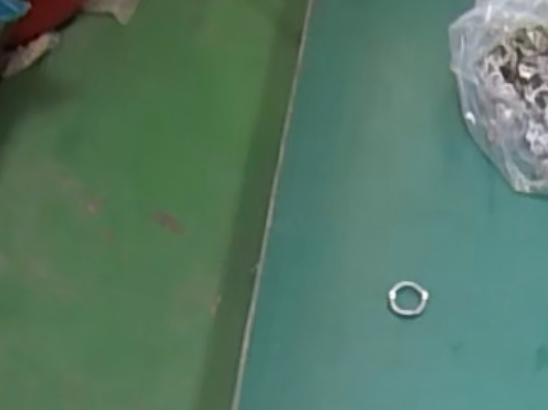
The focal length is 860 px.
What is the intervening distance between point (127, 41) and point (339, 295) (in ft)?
4.176

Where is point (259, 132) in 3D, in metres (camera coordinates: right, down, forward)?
(-0.022, -0.117, 1.413)

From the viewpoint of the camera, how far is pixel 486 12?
51.8 cm

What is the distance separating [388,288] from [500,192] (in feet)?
0.329

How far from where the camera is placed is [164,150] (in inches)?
56.89

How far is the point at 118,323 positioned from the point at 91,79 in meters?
0.495

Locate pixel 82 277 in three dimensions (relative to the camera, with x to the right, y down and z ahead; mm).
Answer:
(-289, 111, 1333)

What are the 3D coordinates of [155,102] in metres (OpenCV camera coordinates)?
(-0.206, -0.179, 1.534)

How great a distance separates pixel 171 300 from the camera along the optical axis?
51.03 inches

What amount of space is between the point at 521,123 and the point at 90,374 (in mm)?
863

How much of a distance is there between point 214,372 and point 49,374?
0.232 m

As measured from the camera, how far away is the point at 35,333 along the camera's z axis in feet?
4.185

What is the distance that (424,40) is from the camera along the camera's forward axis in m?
0.591

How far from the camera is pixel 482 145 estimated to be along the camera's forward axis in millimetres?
531

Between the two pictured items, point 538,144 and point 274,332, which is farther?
point 538,144

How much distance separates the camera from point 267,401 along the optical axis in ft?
1.399

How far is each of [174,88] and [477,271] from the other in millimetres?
1134

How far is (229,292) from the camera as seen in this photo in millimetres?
1285

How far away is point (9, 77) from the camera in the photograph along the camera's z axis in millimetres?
1558

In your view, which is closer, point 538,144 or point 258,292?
point 258,292
